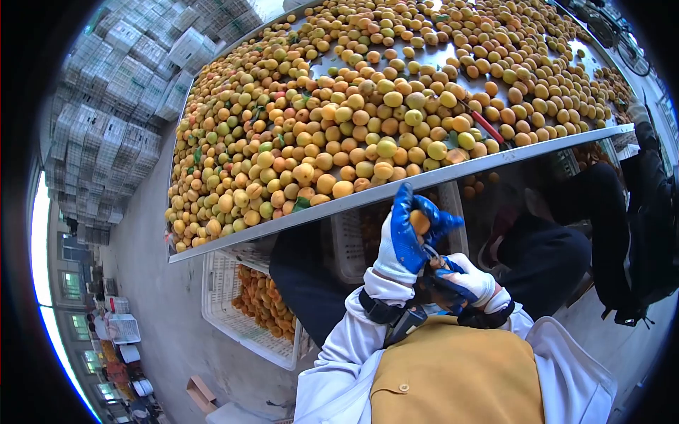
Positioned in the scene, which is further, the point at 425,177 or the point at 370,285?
the point at 425,177

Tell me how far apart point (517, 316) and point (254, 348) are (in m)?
0.845

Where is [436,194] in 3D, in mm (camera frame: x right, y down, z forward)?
(298, -72, 776)

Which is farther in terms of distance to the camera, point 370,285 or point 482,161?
point 482,161

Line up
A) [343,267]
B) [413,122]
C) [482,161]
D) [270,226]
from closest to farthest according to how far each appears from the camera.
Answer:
[482,161] < [413,122] < [270,226] < [343,267]

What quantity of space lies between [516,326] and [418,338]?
0.632 ft

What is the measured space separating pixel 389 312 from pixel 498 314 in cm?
20.2

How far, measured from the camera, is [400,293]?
295 millimetres

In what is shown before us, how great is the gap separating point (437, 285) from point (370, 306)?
0.345 ft

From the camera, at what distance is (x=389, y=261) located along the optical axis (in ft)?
1.000

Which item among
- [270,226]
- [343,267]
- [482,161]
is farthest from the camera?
[343,267]

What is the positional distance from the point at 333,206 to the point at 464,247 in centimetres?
35.3

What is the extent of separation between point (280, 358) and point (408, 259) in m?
0.679

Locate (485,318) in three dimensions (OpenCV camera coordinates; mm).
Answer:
(234, 191, 311)

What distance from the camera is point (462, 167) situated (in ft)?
1.226

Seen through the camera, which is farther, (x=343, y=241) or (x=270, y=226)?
(x=343, y=241)

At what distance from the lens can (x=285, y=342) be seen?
757 mm

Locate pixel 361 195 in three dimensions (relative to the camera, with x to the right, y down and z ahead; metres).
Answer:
(0.009, -0.035, 0.418)

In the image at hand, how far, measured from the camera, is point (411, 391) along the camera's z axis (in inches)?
7.33

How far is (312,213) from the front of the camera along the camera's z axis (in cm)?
44.3

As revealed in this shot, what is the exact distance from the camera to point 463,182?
727mm

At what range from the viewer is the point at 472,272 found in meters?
0.305

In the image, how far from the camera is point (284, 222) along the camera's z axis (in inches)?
17.93
